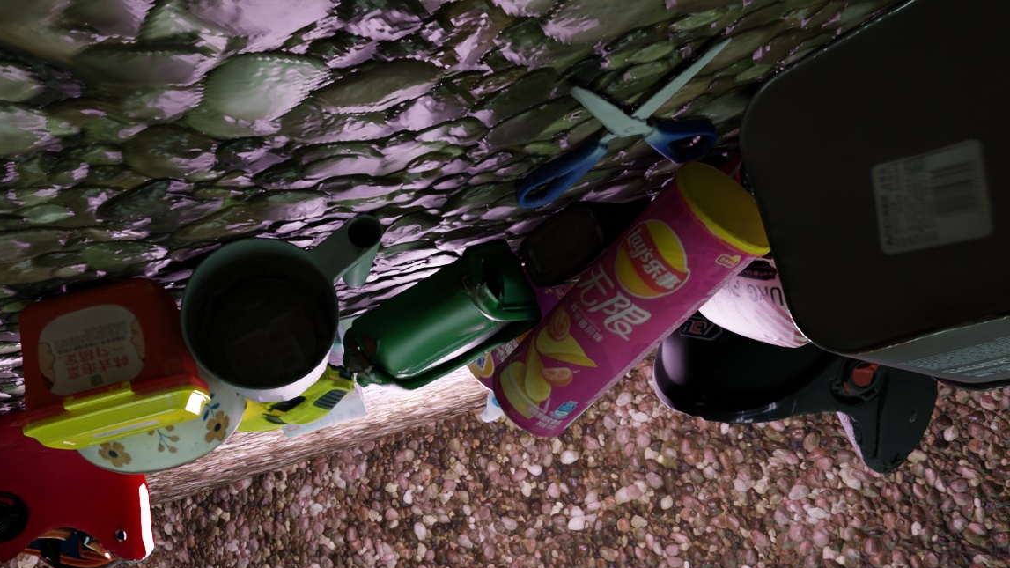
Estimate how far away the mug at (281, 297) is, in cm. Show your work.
Edge pixels: (188, 282), (364, 282)
Real size across the line of sight ~ 10.5 cm
Size in pixels = 364 - 188 = 176 px
Focal length ~ 810 px
Depth = focal length * real size / size in pixels = 810 * 10.5 / 176 = 48.3 cm
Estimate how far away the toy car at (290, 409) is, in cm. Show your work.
Edge pixels: (237, 430), (353, 378)
Real size across the line of sight ~ 9.2 cm
Size in pixels = sqrt((353 - 237)**2 + (430 - 378)**2) = 127 px
Depth = focal length * real size / size in pixels = 810 * 9.2 / 127 = 58.7 cm
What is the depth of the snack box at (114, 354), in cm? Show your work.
Edge pixels: (23, 431), (207, 385)
Real size across the line of sight ~ 10.7 cm
Size in pixels = sqrt((207 - 23)**2 + (431 - 385)**2) = 190 px
Depth = focal length * real size / size in pixels = 810 * 10.7 / 190 = 45.6 cm
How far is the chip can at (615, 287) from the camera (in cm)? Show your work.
Edge pixels: (743, 188), (520, 427)
Real size across the line of sight ~ 21.6 cm
Size in pixels = sqrt((743 - 520)**2 + (427 - 188)**2) = 327 px
Depth = focal length * real size / size in pixels = 810 * 21.6 / 327 = 53.5 cm
